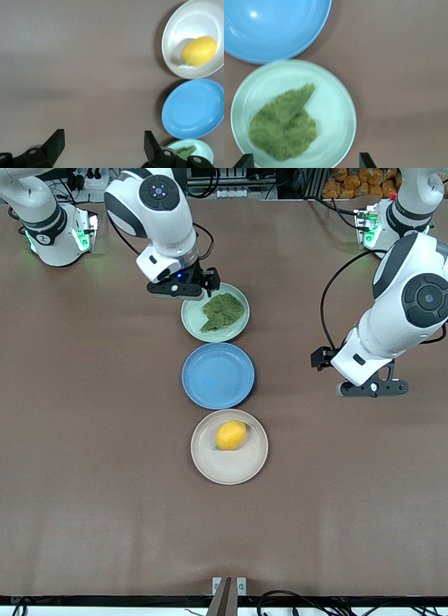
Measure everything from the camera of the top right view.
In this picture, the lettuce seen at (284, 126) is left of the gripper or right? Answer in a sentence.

Horizontally, the lettuce seen at (284, 126) is offset from the gripper to the left.

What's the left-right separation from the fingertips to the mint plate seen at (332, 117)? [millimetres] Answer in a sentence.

To line the gripper up with the mint plate seen at (332, 117), it needs to move 33 millimetres to the right.

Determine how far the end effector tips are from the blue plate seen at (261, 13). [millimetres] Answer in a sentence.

The gap between the jaw tips and the blue plate seen at (261, 13) is about 219 millimetres.

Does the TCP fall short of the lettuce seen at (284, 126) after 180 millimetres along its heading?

No.

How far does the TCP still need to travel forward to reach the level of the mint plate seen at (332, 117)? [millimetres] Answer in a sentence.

Moving straight along its axis, the tool tip reaches the level of the mint plate seen at (332, 117) after 130 millimetres.

